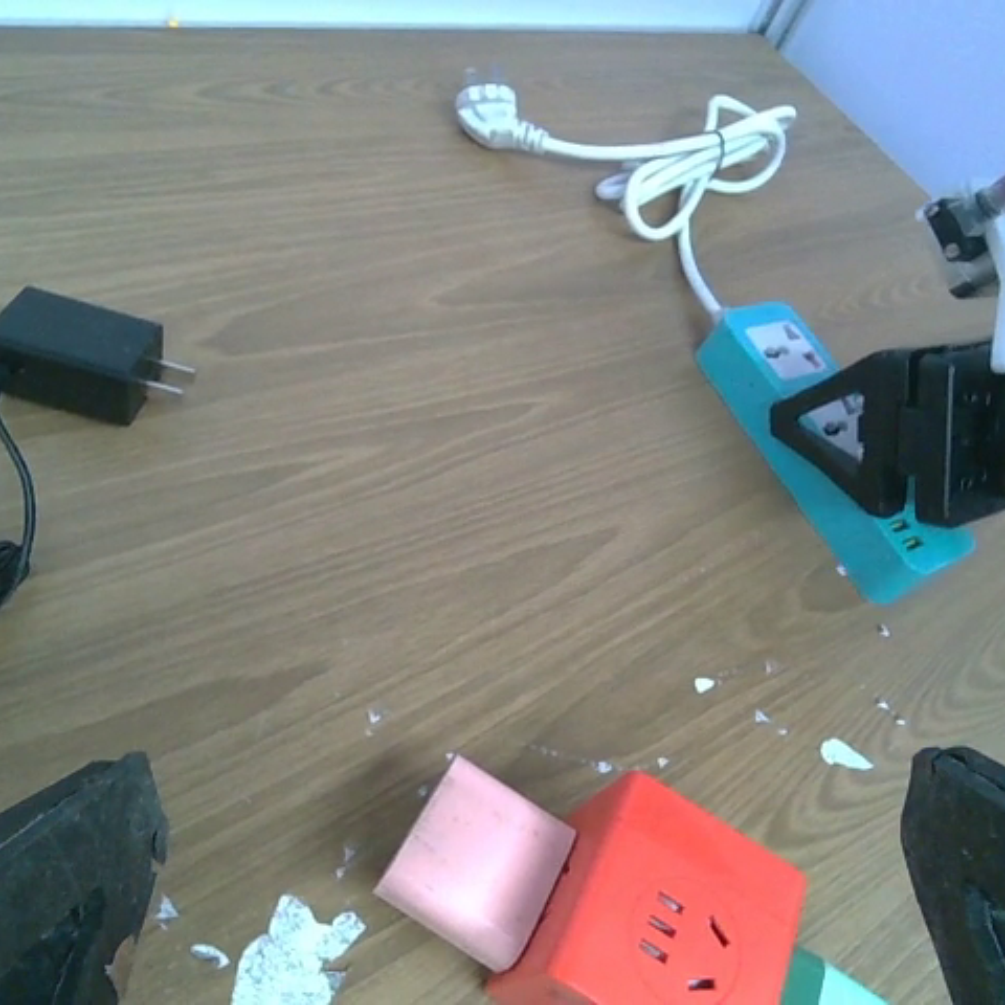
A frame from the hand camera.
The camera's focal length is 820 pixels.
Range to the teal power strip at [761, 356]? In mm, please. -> 398 mm
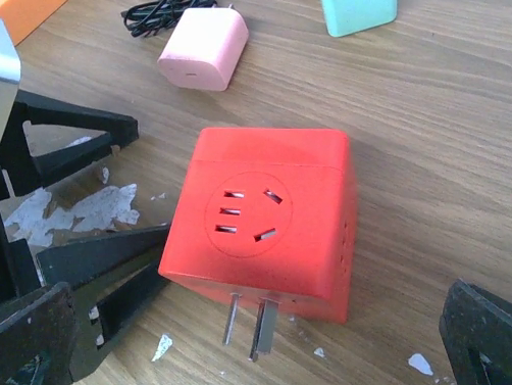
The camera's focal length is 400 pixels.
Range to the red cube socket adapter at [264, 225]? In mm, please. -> 131 mm
